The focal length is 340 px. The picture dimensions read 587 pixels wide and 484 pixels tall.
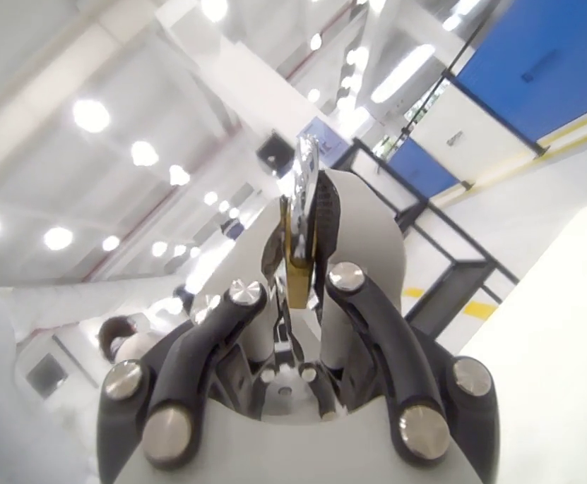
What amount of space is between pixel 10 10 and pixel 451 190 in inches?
171.45

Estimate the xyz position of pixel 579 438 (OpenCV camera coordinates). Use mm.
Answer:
(263, 183, 302)

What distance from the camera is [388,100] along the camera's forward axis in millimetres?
5020

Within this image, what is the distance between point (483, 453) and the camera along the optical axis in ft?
0.224

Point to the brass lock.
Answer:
(301,269)

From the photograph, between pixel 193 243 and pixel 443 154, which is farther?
pixel 193 243

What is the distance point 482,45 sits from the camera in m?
2.438

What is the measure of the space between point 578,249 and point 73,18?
2.946 m

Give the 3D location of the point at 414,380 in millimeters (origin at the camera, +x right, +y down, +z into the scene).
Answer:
(25, 29, 72)

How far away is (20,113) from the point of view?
2110 mm

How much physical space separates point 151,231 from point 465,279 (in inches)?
165.20

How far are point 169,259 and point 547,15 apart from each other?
5.061 metres

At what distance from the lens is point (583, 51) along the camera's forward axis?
190.7 centimetres

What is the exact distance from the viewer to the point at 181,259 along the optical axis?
5347mm

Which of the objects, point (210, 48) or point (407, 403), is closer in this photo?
point (407, 403)

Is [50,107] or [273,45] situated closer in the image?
[50,107]

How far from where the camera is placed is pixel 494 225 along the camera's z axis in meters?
2.761

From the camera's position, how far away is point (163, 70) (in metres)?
2.911
